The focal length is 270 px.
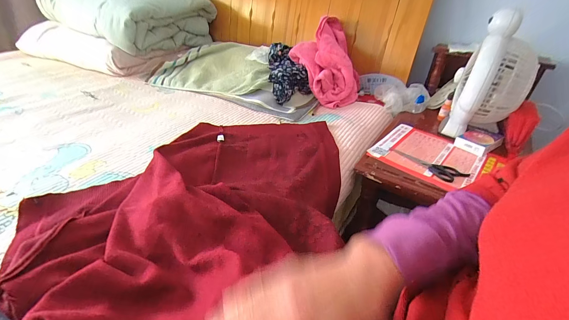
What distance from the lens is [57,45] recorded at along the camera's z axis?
117.7 cm

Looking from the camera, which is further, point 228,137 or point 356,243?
point 228,137

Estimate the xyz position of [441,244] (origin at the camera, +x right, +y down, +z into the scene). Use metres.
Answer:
(0.148, 0.079, 0.256)

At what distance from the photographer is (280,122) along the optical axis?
77.6 centimetres

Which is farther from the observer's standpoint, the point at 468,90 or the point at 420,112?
the point at 420,112

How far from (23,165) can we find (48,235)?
1.118 feet

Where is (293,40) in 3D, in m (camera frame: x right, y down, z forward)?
(0.039, -0.517, 1.184)

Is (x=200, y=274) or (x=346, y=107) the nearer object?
(x=200, y=274)

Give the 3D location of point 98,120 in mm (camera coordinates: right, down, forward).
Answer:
(-523, -111, 769)

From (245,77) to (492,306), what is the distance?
2.928ft

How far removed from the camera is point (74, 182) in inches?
21.62

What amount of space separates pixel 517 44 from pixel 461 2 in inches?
10.18

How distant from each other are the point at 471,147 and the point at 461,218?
1.541 feet

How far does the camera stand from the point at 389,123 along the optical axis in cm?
80.0

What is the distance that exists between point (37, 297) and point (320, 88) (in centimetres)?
77.9

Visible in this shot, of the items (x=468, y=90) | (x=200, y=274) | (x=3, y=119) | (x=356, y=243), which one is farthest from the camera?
(x=3, y=119)

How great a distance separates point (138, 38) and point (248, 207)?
91.5 cm

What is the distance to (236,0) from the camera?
4.250ft

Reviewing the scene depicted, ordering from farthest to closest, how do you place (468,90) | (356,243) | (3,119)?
(3,119), (468,90), (356,243)

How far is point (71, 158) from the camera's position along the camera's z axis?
2.034 ft

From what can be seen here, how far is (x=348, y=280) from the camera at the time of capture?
0.222 meters

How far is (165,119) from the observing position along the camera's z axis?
792 mm

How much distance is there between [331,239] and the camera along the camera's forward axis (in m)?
0.400
